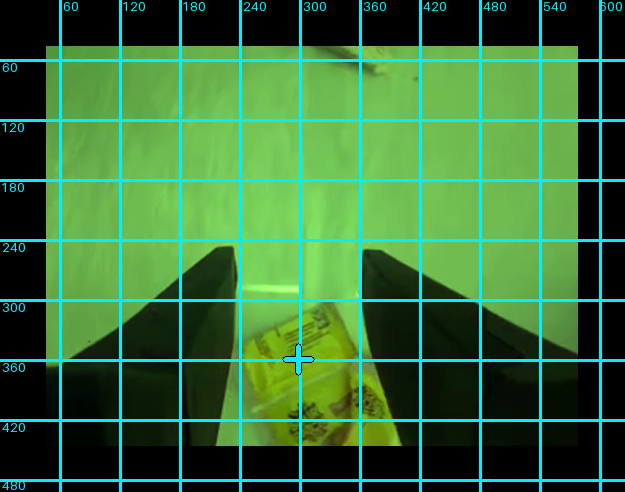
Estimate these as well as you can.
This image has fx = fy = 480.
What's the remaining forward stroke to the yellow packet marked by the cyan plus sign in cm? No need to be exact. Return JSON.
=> {"estimate_cm": 15}
